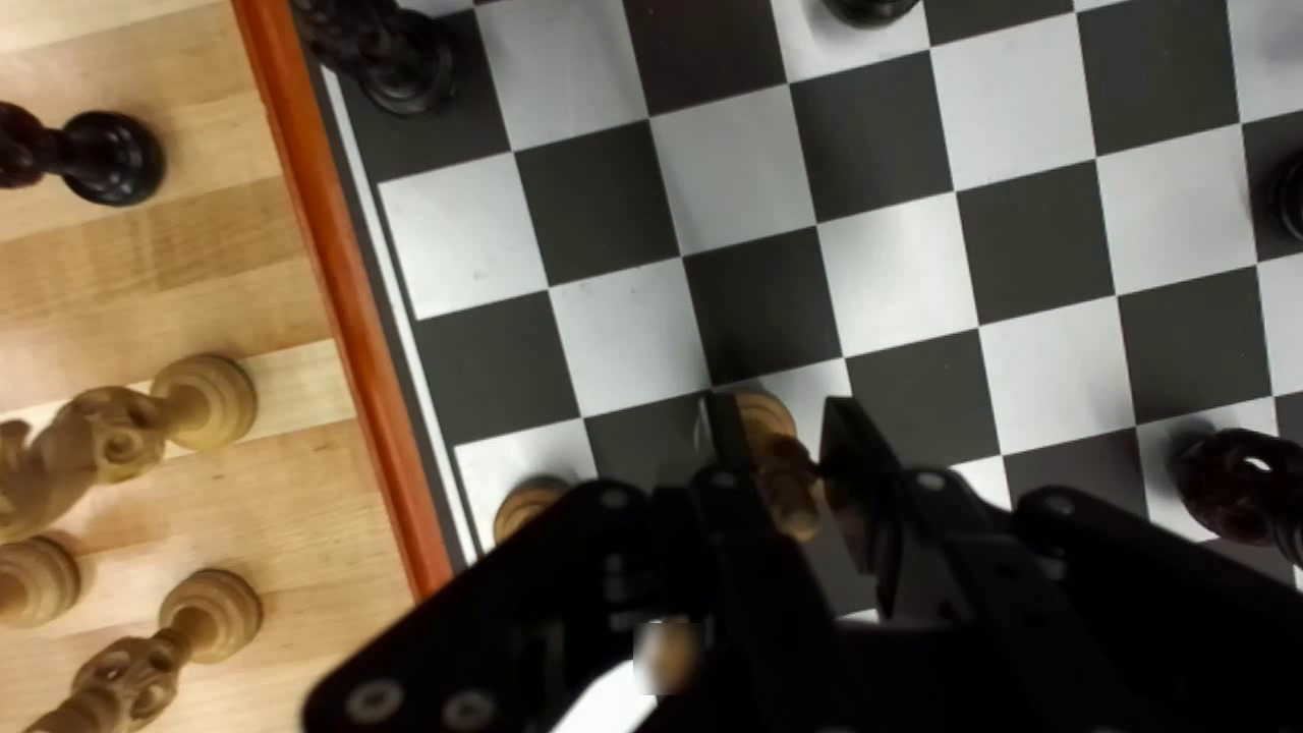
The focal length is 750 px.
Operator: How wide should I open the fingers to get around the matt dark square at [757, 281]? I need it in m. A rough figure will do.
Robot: Roughly 0.04 m
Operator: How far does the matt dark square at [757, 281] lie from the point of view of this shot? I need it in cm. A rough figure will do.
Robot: Roughly 22 cm
